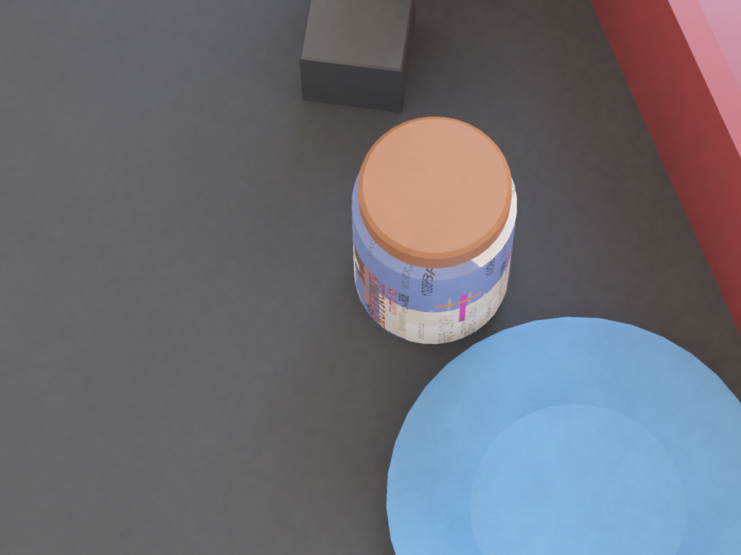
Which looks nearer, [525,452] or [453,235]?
[453,235]

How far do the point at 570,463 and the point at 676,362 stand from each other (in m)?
0.07

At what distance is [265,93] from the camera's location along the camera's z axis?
1.21 metres

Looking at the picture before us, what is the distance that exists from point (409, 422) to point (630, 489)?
0.10m

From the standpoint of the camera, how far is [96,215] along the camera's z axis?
3.910ft

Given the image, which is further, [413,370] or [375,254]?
[413,370]

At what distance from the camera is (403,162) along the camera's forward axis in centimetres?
108.4

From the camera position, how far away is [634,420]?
115.1cm

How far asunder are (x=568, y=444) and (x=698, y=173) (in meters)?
0.13

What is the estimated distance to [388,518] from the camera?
44.17 inches

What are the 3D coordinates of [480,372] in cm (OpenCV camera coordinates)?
(4.9, 4.2, 114.8)

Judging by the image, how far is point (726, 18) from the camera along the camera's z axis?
48.11 inches

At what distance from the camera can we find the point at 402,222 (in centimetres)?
107.4

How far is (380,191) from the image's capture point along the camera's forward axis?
3.540 ft

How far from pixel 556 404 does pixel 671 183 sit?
123 mm

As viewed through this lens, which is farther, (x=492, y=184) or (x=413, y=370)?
(x=413, y=370)

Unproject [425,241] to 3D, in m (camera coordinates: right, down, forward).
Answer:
(0.023, -0.015, 1.071)
